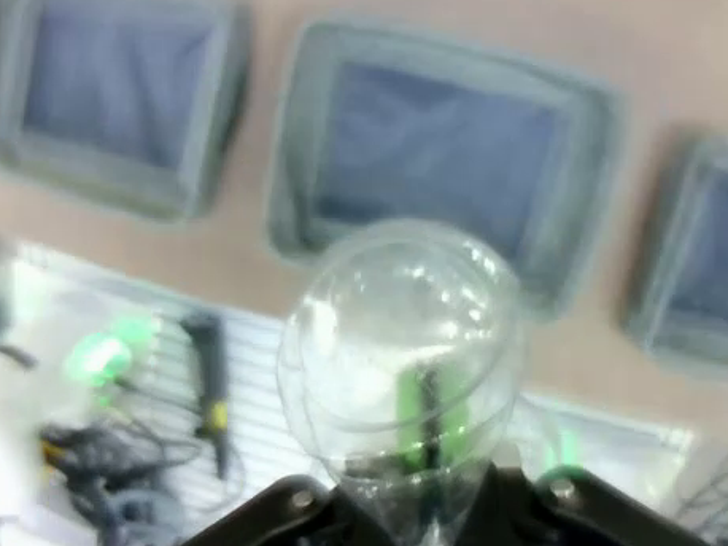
**So how far is the surface at (582, 50) from the surface at (10, 42)?**
23.4 inches

**What's the z-distance of the surface at (10, 42) from the camera?**
20.3 inches

**Out of the surface at (596, 159) and the surface at (127, 430), which is closer in?**
the surface at (596, 159)

**How far back from the lens is the surface at (78, 397)?**
27.7 inches

**From the camera, how far is the surface at (183, 19)?**
20.4 inches

**What depth does the camera see the surface at (582, 50) at?**
20.0 inches

**please estimate depth for the surface at (267, 217)**
19.4 inches

**How far from the surface at (267, 217) is the surface at (183, 19)?**
8.7 inches

